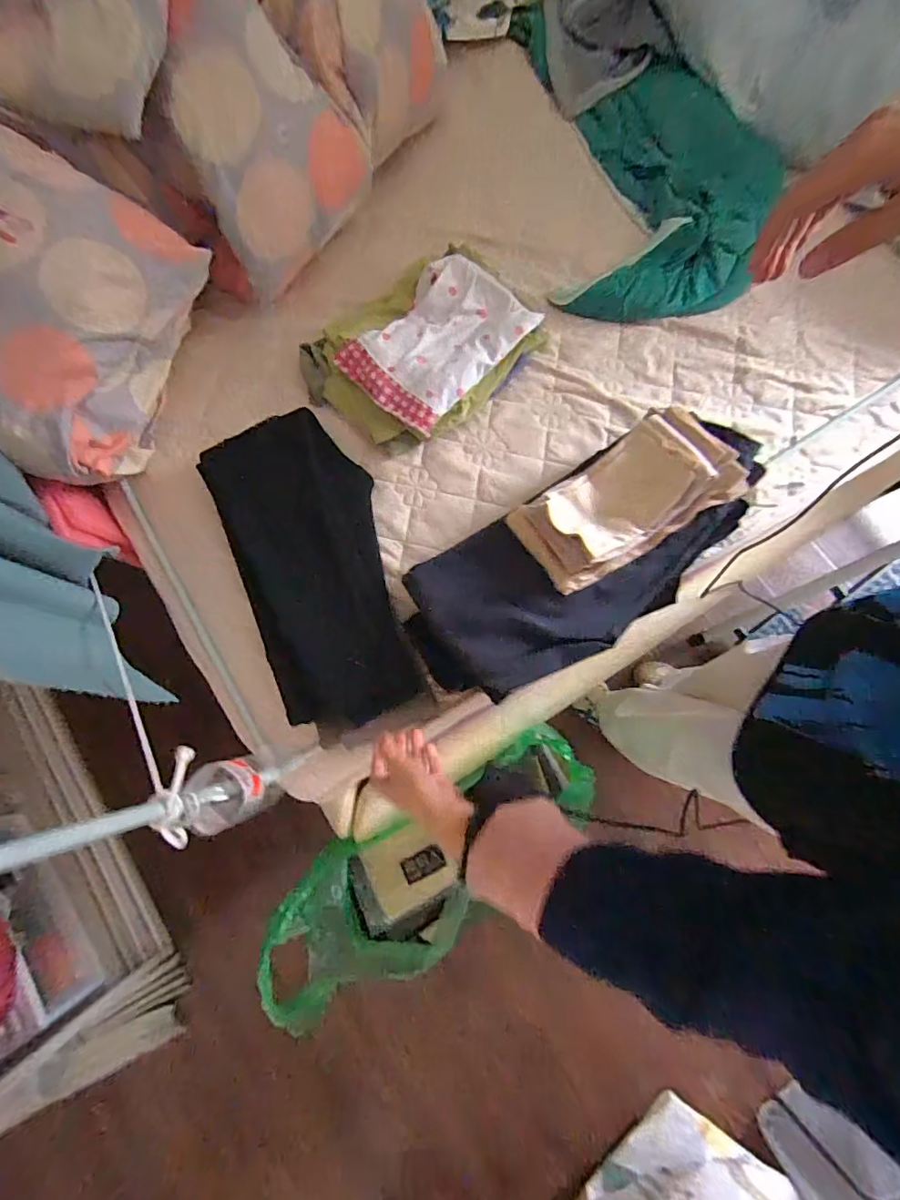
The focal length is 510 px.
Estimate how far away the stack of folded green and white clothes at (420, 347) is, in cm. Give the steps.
Edge pixels: (337, 414), (512, 291)
Actual size ≈ 31.7 cm
Apparent size = √((512 - 337)² + (414 - 291)²) = 214 px
Distance = focal length · actual size / apparent size = 510 · 31.7 / 214 = 75.5 cm
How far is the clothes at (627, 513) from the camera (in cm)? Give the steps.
Edge pixels: (543, 570), (723, 440)
Actual size ≈ 27.2 cm
Apparent size = √((723 - 543)² + (570 - 440)²) = 222 px
Distance = focal length · actual size / apparent size = 510 · 27.2 / 222 = 62.5 cm
